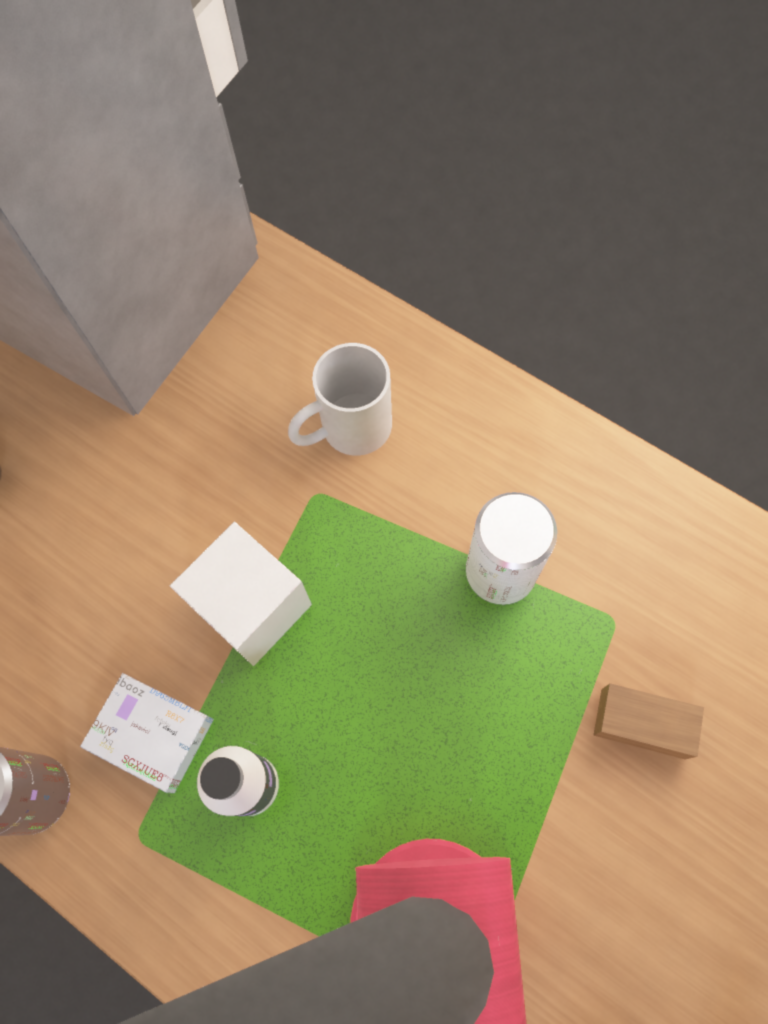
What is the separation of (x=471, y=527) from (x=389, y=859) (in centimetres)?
30.4

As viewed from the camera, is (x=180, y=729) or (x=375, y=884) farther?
(x=180, y=729)

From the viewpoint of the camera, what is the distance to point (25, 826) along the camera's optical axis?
0.672 m

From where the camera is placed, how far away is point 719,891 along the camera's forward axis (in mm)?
693

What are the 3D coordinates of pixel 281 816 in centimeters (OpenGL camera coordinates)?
(-8.7, -26.0, -72.2)

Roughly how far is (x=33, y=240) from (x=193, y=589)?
0.964 ft

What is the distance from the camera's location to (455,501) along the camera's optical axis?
2.679 ft

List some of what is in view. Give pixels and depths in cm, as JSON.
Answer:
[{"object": "can", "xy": [510, 547], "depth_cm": 67.1}]

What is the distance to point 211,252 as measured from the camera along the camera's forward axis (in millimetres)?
830

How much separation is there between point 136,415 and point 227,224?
21.0cm

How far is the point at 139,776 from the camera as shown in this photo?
709mm

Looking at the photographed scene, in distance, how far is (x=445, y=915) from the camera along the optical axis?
0.455 metres

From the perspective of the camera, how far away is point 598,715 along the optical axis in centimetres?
73.6

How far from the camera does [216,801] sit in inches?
24.90

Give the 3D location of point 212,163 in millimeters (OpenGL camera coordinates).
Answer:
(-154, 313, -758)

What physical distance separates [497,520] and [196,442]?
0.334 m

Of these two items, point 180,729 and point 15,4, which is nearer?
point 15,4

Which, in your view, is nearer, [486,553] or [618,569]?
[486,553]
